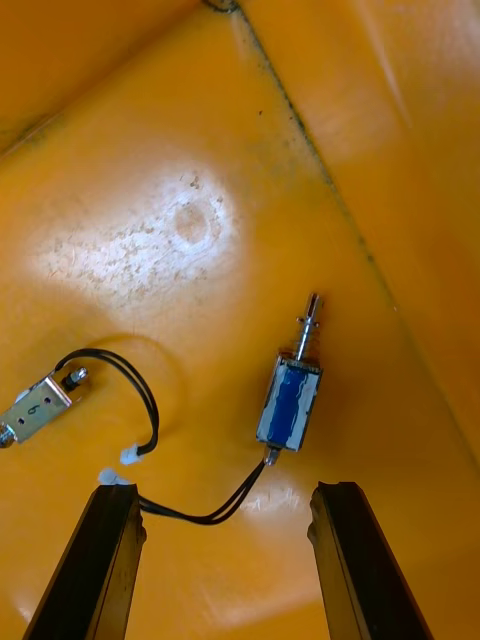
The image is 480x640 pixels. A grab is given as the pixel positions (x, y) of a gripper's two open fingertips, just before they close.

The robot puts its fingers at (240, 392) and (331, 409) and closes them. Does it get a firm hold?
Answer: Yes

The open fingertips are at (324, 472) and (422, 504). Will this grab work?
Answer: No

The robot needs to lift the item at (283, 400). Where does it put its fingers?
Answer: [[233, 389], [336, 417]]

